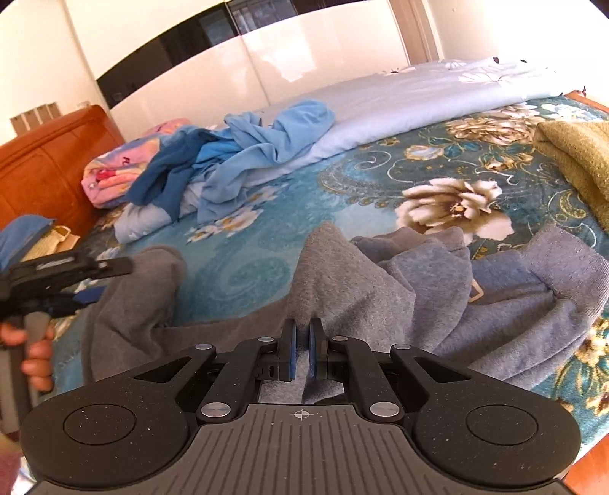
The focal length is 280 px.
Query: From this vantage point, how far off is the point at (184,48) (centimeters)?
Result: Roughly 135.4 centimetres
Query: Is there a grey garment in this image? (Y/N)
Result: Y
